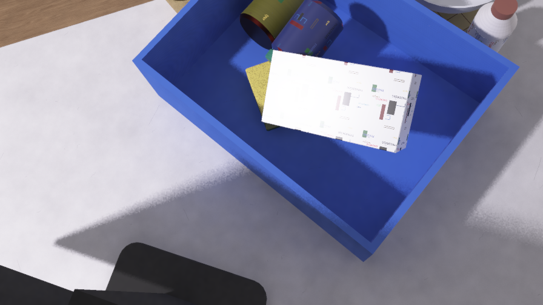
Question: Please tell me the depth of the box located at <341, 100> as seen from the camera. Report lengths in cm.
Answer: 58.2 cm

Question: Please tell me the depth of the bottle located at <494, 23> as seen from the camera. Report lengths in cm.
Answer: 67.3 cm

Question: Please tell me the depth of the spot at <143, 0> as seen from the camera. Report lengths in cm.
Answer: 177.9 cm

